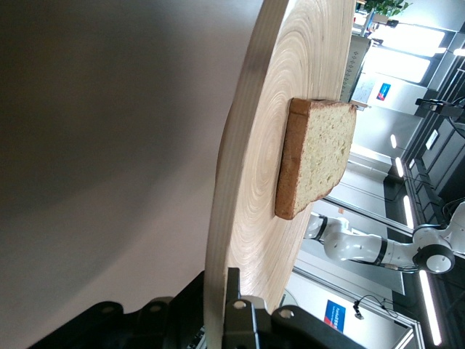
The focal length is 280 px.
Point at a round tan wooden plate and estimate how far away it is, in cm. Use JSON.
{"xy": [296, 57], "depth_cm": 20.1}
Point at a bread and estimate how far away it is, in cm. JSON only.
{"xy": [320, 129], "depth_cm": 23.5}
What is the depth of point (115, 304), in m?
0.116
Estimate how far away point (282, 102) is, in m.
0.204
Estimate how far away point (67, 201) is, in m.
0.234
